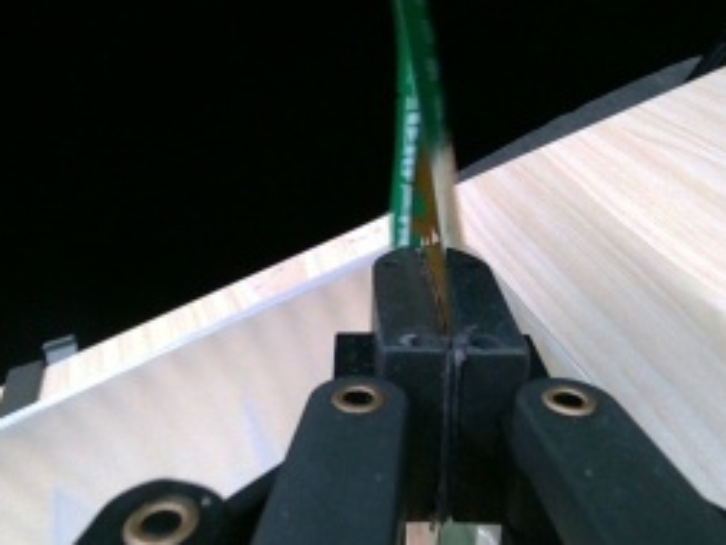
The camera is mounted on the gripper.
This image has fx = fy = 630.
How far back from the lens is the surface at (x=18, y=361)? 36.8 inches
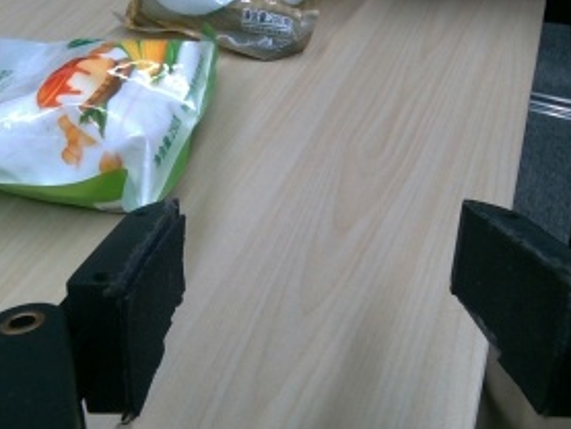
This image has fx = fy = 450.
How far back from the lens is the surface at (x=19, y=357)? 2.3 inches
